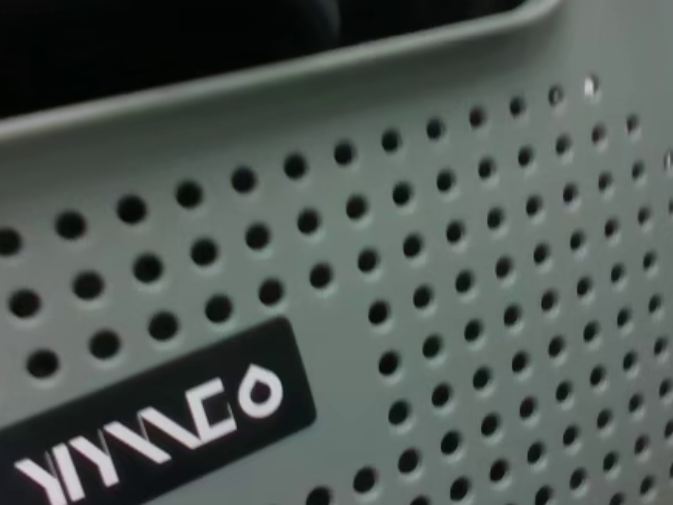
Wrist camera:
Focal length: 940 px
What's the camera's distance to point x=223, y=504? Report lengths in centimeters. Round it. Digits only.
17
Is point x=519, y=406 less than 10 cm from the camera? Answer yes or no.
No
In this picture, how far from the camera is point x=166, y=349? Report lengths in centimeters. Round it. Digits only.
16
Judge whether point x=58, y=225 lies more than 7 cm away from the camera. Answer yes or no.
Yes
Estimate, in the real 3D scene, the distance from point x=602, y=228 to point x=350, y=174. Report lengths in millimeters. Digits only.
63
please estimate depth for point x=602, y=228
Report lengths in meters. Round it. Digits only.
0.20
